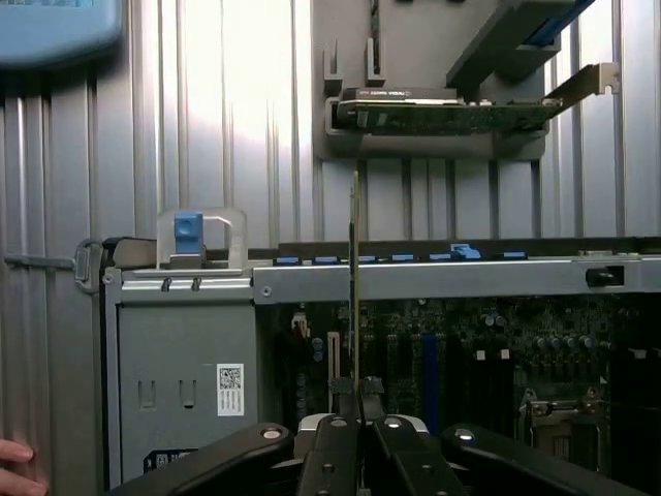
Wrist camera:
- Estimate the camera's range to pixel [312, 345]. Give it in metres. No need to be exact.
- 0.34 metres.
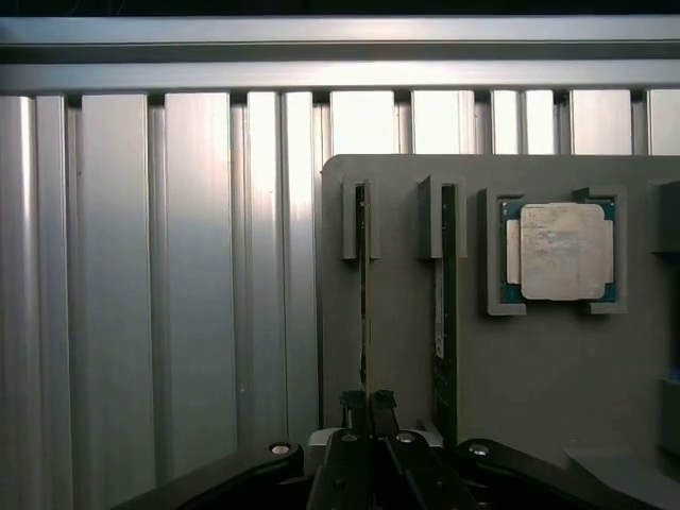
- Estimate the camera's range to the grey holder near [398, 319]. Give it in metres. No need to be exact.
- 0.20 metres.
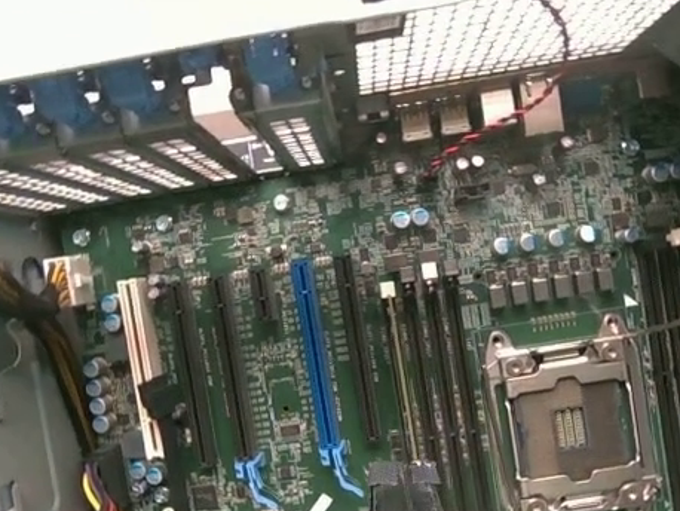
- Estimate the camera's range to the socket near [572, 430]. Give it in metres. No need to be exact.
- 0.28 metres.
